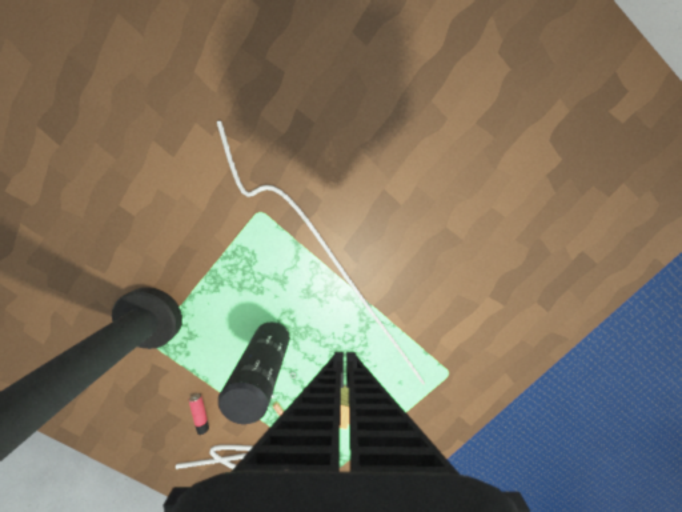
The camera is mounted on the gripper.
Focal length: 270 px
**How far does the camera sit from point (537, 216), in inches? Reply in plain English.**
Seen from the camera, point (537, 216) lies at a depth of 14.2 inches.

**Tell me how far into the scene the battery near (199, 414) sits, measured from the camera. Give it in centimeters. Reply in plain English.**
From where the picture was taken, the battery near (199, 414) is about 42.2 centimeters away.

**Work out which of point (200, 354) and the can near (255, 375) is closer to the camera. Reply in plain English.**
From the camera's viewpoint, the closer of point (200, 354) and the can near (255, 375) is the can near (255, 375).

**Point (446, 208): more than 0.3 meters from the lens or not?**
Yep

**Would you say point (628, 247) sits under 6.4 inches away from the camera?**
Nope

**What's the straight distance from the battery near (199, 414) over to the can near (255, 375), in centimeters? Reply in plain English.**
A string stretched from the battery near (199, 414) to the can near (255, 375) would measure 22.5 centimeters.

